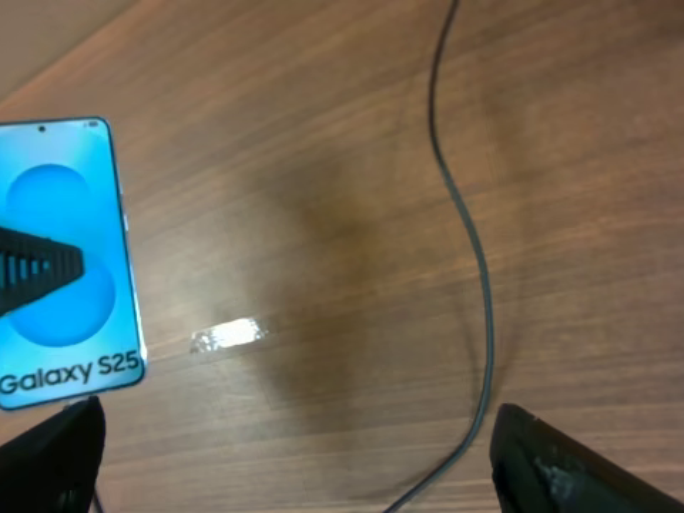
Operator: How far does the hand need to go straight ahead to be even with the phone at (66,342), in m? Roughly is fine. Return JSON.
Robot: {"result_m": 0.11}
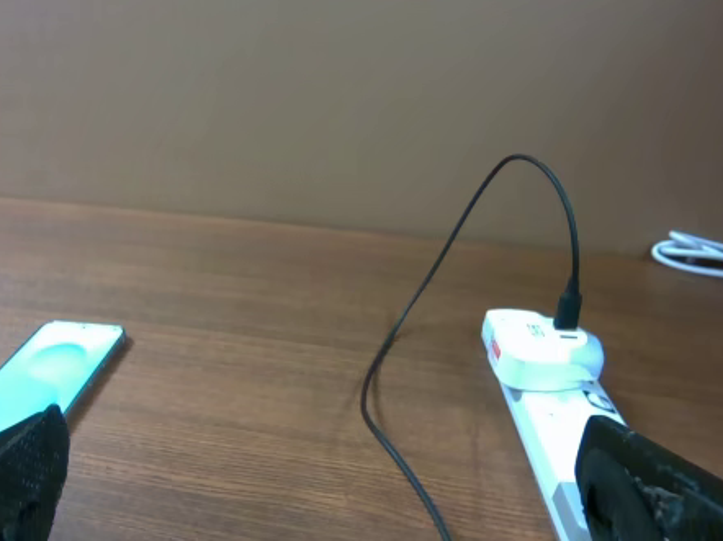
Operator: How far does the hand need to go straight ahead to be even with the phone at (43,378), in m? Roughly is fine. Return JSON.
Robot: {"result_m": 0.22}
